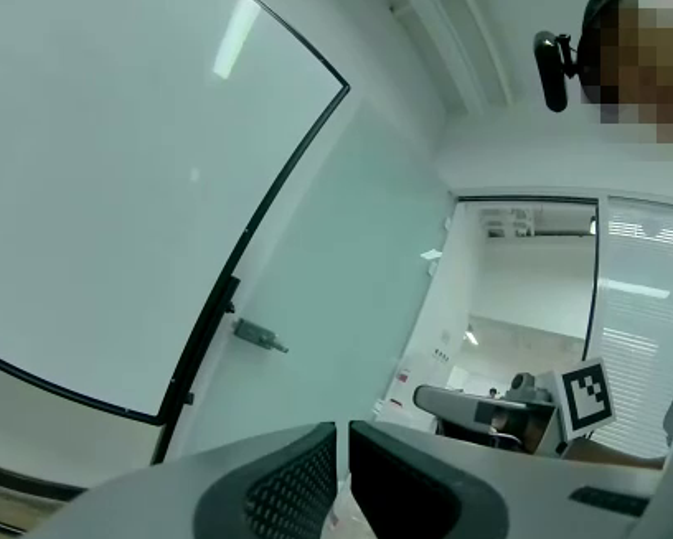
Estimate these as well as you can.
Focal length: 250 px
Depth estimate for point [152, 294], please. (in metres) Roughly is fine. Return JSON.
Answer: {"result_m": 0.36}
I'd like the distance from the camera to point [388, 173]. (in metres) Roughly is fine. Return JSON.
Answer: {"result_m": 1.28}
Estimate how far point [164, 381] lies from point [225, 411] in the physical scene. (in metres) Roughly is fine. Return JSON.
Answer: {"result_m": 0.63}
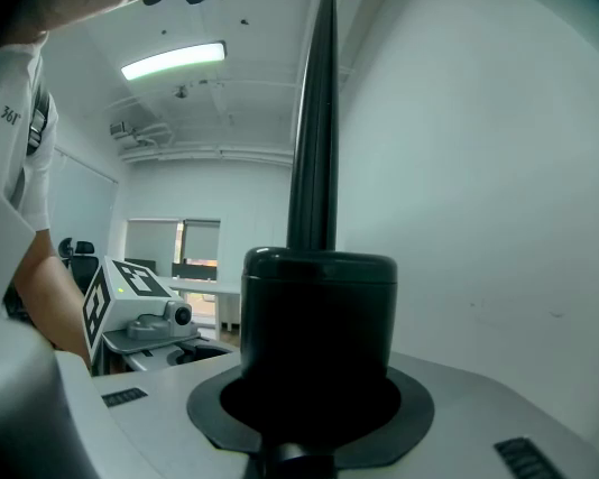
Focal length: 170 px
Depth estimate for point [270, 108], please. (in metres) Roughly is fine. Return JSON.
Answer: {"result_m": 2.49}
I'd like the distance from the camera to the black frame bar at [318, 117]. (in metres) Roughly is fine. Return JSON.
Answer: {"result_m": 0.07}
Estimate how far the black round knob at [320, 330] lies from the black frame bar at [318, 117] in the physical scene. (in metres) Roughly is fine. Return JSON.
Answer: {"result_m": 0.10}
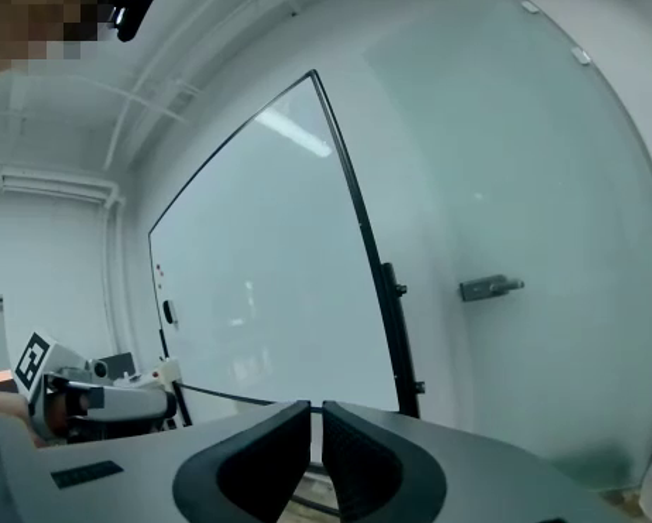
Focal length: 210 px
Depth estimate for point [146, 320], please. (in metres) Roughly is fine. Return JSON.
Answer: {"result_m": 1.79}
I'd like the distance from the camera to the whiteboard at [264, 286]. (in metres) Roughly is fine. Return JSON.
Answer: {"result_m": 0.57}
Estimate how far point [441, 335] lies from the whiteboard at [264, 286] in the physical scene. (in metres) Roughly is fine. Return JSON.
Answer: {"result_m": 0.70}
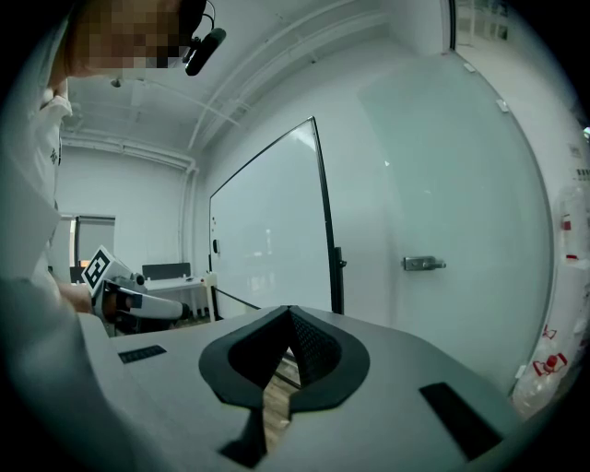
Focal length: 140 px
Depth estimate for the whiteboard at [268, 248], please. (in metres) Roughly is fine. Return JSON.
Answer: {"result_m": 0.64}
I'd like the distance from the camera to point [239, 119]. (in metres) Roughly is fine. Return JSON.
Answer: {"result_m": 1.91}
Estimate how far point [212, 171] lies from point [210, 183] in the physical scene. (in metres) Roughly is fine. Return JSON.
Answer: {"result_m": 0.26}
